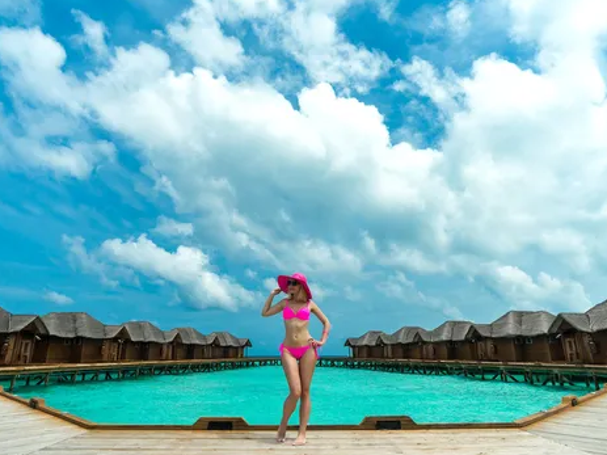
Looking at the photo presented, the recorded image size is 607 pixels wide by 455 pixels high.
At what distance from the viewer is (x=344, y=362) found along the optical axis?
228ft

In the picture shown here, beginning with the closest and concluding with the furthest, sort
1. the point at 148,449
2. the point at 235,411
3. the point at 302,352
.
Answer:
the point at 148,449
the point at 302,352
the point at 235,411

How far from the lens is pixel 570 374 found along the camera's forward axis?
2991 cm

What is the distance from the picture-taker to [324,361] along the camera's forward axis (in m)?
76.8

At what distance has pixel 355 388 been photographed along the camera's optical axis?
34.5 m

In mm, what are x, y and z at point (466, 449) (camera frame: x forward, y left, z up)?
(4518, -1927, -2637)

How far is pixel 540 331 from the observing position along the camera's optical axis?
1388 inches

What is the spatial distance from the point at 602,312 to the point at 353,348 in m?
42.3

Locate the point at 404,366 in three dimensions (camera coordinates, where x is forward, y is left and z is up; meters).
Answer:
(50.44, -13.37, -18.53)

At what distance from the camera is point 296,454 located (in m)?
4.31

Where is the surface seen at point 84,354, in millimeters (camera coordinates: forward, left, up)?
(36840, 21309, -12445)

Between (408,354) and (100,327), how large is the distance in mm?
38586

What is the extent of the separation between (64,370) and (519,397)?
32776 millimetres

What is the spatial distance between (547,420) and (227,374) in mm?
50299

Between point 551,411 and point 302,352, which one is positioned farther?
point 551,411

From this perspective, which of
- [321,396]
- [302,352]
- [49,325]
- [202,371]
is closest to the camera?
[302,352]

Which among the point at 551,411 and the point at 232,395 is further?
the point at 232,395

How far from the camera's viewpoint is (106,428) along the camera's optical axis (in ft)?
18.3

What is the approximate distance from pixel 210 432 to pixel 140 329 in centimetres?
4449

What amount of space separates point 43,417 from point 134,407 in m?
18.5

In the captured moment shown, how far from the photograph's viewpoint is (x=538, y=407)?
71.5 feet

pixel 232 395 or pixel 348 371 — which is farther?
pixel 348 371

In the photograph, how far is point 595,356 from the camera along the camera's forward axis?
93.7 feet
